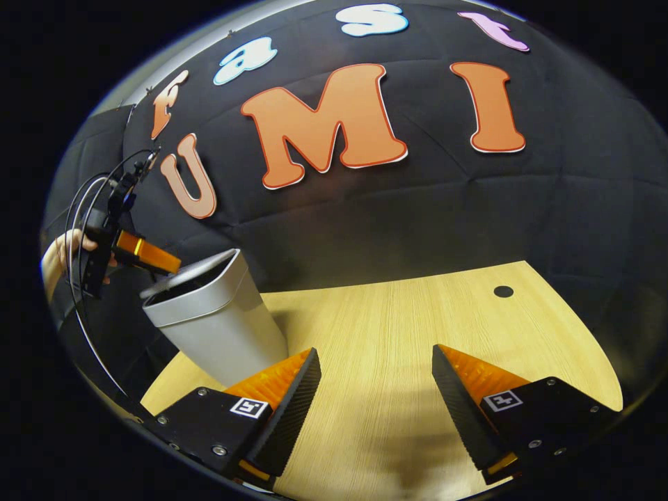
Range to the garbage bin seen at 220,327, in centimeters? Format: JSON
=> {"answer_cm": 32.2}
